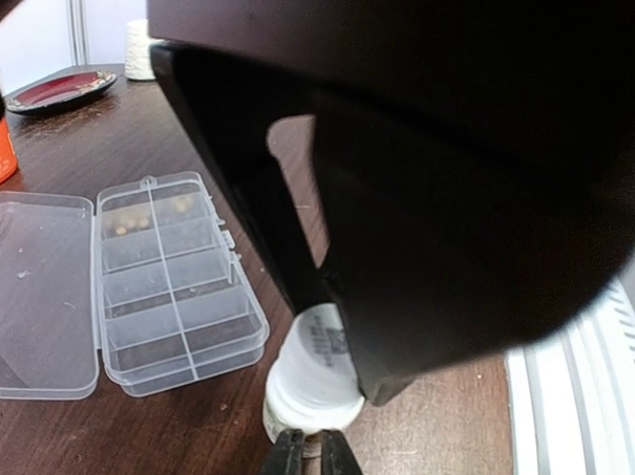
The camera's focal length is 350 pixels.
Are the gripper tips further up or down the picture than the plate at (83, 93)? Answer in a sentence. The gripper tips are further down in the picture.
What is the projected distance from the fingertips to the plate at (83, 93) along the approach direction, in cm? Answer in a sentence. Ignoring sideways offset, the plate is ahead of the fingertips along the gripper's axis by 31.0 cm.
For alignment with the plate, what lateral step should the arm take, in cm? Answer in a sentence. The sideways correction needed to align the end effector with the plate is 26.7 cm to the left.
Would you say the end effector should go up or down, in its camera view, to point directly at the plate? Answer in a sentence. As shown by the wrist cam, the gripper reaches the plate in aim by moving up.
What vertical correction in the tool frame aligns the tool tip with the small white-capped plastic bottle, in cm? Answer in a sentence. From the hand camera's perspective, the small white-capped plastic bottle is offset from the gripper centerline by 2.2 cm up.
